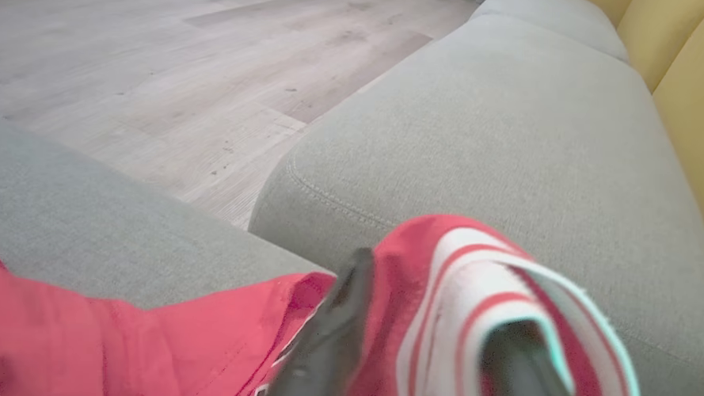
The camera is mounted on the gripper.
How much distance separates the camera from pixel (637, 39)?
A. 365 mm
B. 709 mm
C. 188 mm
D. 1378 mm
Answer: D. 1378 mm
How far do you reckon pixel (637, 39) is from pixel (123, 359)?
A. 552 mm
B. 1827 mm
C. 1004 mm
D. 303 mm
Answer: B. 1827 mm
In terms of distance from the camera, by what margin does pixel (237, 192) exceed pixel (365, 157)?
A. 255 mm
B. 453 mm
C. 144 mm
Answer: B. 453 mm
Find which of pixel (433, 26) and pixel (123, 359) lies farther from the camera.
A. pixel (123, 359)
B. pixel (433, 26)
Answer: B. pixel (433, 26)
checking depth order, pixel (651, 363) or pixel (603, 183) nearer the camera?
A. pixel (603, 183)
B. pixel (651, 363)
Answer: B. pixel (651, 363)
